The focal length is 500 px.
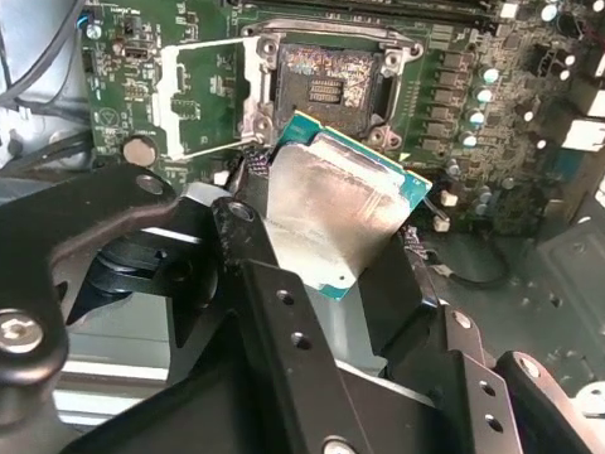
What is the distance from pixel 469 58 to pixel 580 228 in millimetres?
119

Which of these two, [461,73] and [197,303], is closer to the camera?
[197,303]

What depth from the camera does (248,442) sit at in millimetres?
65

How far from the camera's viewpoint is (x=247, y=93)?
30.1 cm

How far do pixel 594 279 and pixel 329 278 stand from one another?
181 mm

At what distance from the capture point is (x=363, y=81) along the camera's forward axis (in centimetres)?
29.3

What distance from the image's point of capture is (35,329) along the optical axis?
0.200 ft

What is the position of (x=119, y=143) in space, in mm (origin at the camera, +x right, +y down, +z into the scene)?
(-117, -54, 319)

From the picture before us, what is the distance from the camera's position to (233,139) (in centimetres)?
31.8

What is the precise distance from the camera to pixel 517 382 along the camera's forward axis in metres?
0.106

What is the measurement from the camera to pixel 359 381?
0.085 m

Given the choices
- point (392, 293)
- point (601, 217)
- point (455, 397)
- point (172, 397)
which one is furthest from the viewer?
point (601, 217)

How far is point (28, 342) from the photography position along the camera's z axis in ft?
0.193

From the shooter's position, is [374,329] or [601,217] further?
[601,217]

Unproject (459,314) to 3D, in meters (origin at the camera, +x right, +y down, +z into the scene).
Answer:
(0.038, 0.021, 0.120)

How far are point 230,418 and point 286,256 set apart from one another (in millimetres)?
89

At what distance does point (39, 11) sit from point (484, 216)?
308 mm

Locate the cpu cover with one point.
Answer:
[172, 96]
